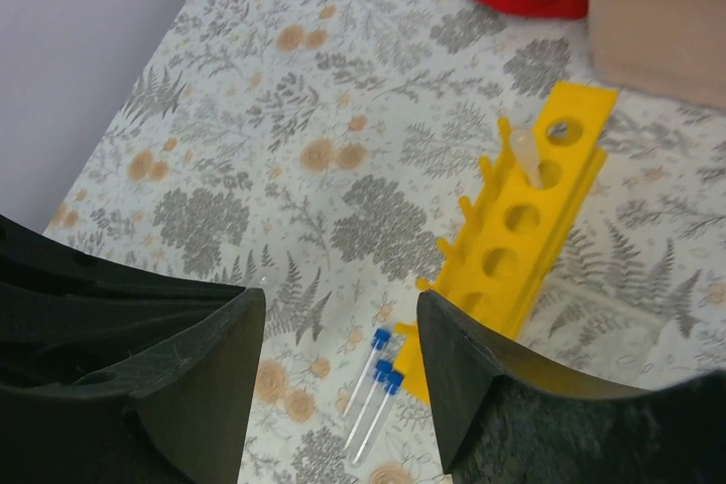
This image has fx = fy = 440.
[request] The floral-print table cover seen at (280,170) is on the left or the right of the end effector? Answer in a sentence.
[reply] To reach the floral-print table cover seen at (280,170), the hand has to go left.
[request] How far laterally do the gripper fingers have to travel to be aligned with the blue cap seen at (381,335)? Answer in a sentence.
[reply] To line the gripper up with the blue cap seen at (381,335), it needs to move 3.4 centimetres to the right.
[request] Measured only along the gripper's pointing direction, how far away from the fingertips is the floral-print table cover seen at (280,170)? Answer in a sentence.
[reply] Measured along the approach axis, the fingertips are short of the floral-print table cover seen at (280,170) by 29.6 centimetres.
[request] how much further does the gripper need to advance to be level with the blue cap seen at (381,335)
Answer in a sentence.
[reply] In the gripper's forward direction, the gap from the tips to the blue cap seen at (381,335) measures 10.2 centimetres.
